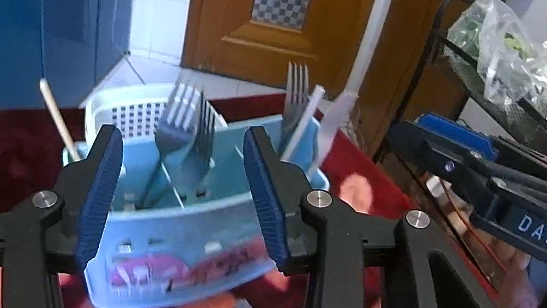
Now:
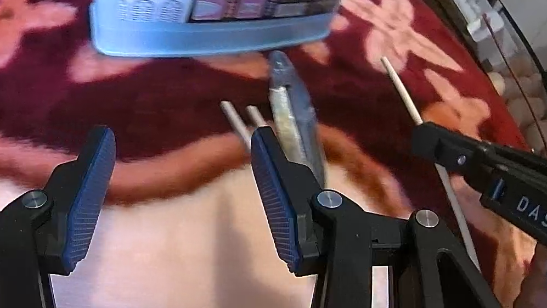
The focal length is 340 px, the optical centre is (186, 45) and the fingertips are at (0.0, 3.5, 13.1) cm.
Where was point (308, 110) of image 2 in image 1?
out of view
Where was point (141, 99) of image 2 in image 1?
out of view
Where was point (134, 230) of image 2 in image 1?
out of view
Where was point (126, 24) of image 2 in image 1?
[116, 280]
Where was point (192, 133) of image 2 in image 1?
out of view
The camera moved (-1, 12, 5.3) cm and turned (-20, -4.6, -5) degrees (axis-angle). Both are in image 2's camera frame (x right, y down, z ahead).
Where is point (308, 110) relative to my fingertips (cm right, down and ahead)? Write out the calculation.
Same point in image 1: out of view, so can't triangulate
Estimated depth: about 18.3 cm
Right of the camera: about 7.0 cm
Down from the camera: about 3.7 cm
Offset = (right, down, depth) - fingertips = (7.0, 3.7, 18.3) - (0.0, 3.5, 13.1) = (7.0, 0.2, 5.2) cm
Between the fingers? no
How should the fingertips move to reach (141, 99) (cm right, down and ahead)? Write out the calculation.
Same point in image 1: out of view, so can't triangulate
Estimated depth: about 19.3 cm
Right of the camera = (x - centre x) * depth / focal length = (141 - 186) * 19.3 / 340 = -2.6 cm
Down from the camera = (y - centre y) * depth / focal length = (99 - 45) * 19.3 / 340 = 3.1 cm
Offset = (right, down, depth) - fingertips = (-2.6, 3.1, 19.3) - (0.0, 3.5, 13.1) = (-2.6, -0.4, 6.2) cm
Between the fingers? no
